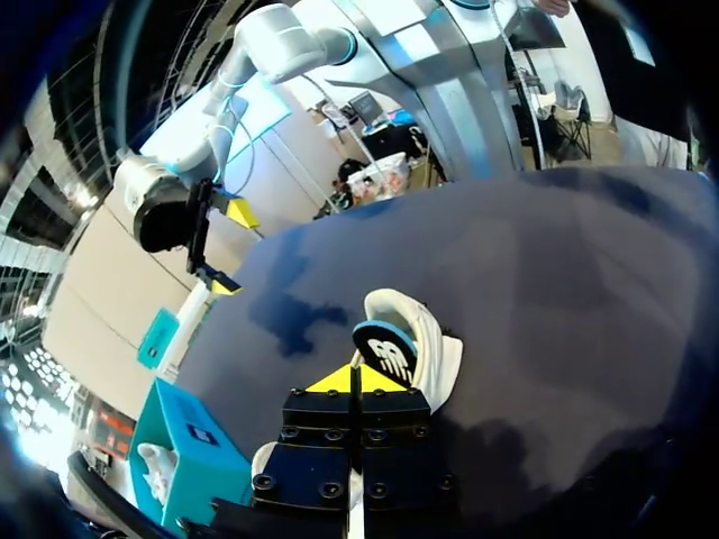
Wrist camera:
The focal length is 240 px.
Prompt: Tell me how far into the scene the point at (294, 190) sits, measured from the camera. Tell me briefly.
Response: Maybe 8.1 ft.

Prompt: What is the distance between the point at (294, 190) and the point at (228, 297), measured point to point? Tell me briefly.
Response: They're about 6.6 ft apart.

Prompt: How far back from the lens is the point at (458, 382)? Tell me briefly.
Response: Roughly 0.7 ft from the viewpoint.

